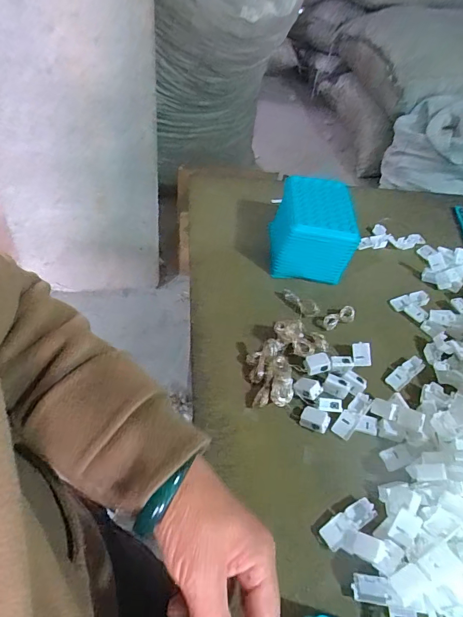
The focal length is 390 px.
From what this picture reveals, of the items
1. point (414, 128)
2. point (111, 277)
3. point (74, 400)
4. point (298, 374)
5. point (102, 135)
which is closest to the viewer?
point (74, 400)

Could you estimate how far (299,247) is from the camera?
50.8 cm

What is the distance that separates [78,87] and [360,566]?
1.012 m

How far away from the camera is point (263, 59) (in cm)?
126.3

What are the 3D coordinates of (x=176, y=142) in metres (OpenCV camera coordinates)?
(-0.204, -0.617, 1.462)

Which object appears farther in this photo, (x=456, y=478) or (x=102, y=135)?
(x=102, y=135)

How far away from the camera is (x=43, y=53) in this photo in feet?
2.573

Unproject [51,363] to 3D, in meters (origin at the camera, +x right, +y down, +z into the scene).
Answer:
(-0.128, 0.039, 0.279)

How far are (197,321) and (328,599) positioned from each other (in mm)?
295

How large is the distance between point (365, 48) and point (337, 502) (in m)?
2.167

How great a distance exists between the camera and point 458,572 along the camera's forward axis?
294 mm

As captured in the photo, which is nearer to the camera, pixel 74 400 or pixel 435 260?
pixel 74 400

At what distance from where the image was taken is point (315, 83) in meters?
2.437

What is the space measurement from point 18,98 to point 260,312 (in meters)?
0.763

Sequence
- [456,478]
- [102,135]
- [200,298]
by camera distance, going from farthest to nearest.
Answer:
[102,135]
[200,298]
[456,478]

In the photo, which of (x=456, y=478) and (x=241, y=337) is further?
(x=241, y=337)

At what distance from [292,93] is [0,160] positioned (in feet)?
6.343

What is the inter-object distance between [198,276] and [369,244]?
0.276 m

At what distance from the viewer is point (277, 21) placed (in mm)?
1051

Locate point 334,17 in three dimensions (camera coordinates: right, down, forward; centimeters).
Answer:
(52.3, -147.9, 200.5)

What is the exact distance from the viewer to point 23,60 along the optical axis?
786 millimetres

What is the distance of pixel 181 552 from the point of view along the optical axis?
9.05 inches

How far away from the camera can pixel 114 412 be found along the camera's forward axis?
260mm
